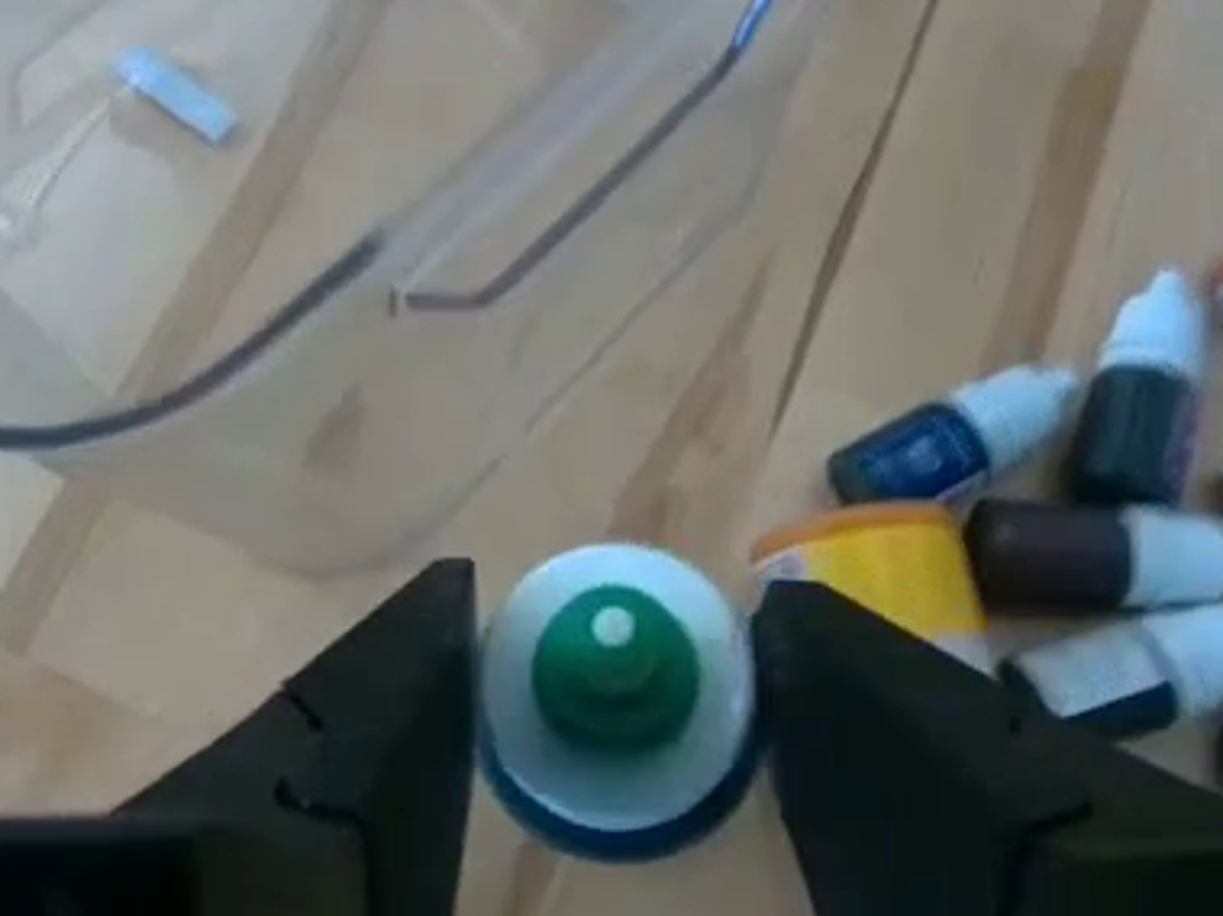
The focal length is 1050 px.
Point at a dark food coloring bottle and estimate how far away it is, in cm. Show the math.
Pixel: (1137, 430)
Opposite edges: (1094, 380), (1198, 400)
Apparent span = √((1198 − 1094)² + (400 − 380)²) = 106 px
Physical span ≈ 1.8 cm
Distance = focal length × physical span / apparent span = 1050 × 1.8 / 106 = 17.8 cm
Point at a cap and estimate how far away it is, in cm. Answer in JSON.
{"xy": [1156, 327], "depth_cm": 19.1}
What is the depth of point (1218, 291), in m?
0.207
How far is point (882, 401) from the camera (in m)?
0.208
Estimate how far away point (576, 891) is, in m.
0.181
